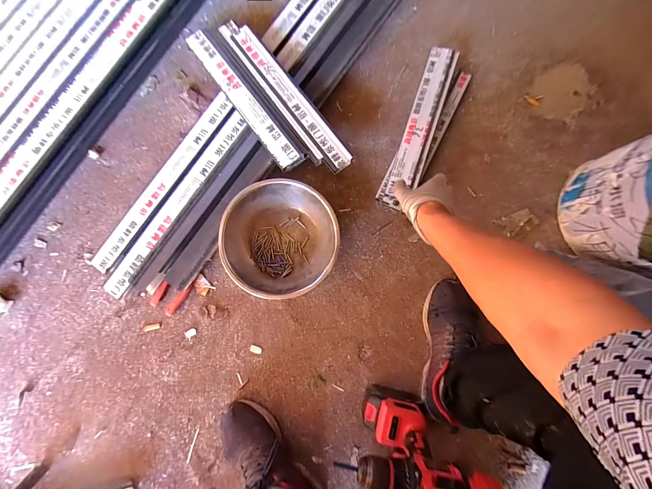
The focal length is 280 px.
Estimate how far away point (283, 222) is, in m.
0.555
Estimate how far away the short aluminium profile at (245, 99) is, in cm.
59.2
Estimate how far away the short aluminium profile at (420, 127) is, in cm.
60.8
